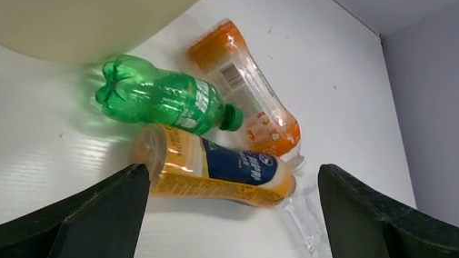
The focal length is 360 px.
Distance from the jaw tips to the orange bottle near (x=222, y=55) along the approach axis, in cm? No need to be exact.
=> Approx. 24 centimetres
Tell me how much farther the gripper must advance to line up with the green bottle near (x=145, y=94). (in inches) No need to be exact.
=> Approx. 6 inches
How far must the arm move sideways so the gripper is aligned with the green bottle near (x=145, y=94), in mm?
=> 83 millimetres to the left
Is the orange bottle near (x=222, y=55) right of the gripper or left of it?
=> Left
